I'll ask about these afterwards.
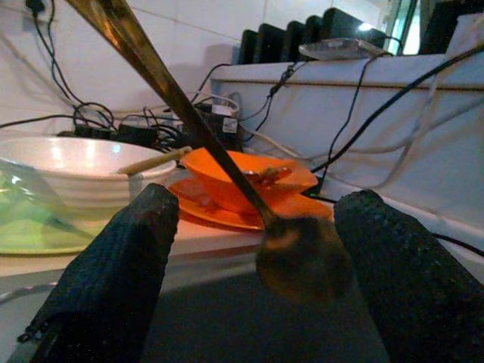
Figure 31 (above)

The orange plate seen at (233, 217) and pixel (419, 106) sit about 28.2 centimetres from each other.
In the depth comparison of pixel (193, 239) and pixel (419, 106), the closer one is pixel (193, 239).
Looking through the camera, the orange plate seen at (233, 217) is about 37.0 centimetres away.
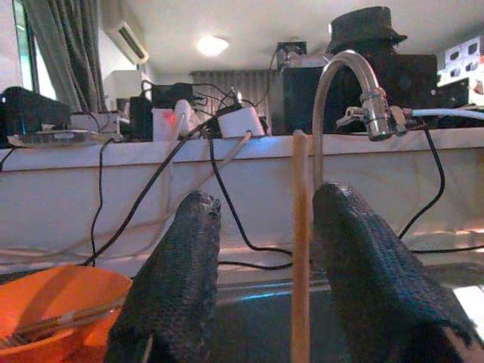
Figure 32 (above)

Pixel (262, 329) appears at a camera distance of 44.9 centimetres.
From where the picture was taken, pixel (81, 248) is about 50.1 centimetres away.
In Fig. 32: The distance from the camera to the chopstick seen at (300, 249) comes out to 10.4 centimetres.
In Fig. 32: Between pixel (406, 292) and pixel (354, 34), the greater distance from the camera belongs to pixel (354, 34).
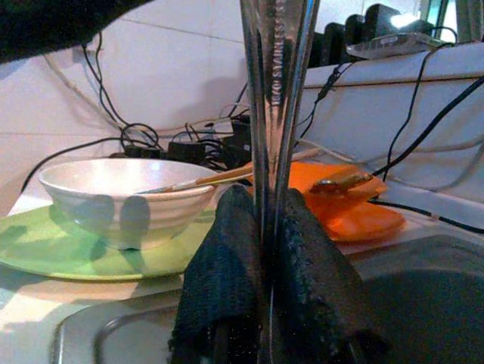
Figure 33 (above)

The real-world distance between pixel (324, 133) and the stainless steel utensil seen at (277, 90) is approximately 57.7 centimetres.
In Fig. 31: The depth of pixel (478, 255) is 34.4 centimetres.
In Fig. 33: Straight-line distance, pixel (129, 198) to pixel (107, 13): 16.7 centimetres.
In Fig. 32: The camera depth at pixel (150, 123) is 52.7 centimetres.
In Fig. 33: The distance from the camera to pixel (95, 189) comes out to 32.0 centimetres.
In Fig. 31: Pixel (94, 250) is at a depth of 6.6 centimetres.
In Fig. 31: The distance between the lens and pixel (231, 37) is 88.2 centimetres.
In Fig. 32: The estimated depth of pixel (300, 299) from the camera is 10.9 centimetres.
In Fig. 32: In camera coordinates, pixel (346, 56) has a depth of 35.3 centimetres.
